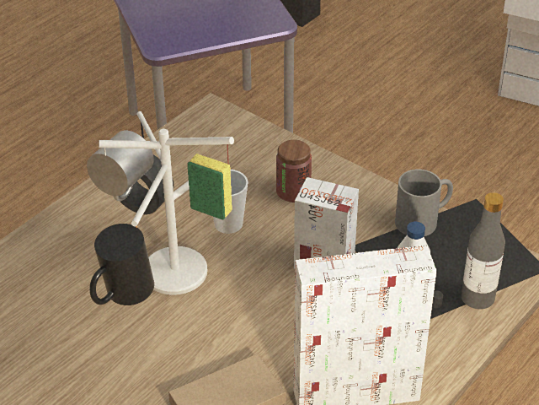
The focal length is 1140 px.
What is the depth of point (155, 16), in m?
3.188
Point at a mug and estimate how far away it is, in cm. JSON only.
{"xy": [120, 166], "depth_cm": 187.4}
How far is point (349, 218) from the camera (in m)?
1.976
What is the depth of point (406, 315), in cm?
170.9
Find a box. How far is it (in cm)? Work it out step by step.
Position in the image: (324, 219)
Edges: (295, 222), (356, 226)
Span in pixels = sqrt((356 - 295)^2 + (226 - 222)^2) = 61 px
True span ≈ 10.8 cm
Depth = focal length * true span / span in pixels = 1140 * 10.8 / 61 = 201.8 cm
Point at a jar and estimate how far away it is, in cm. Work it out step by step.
Position in the image: (292, 168)
Edges: (293, 140), (293, 202)
Span in pixels = 202 - 140 = 62 px
True span ≈ 12.0 cm
Depth = focal length * true span / span in pixels = 1140 * 12.0 / 62 = 220.6 cm
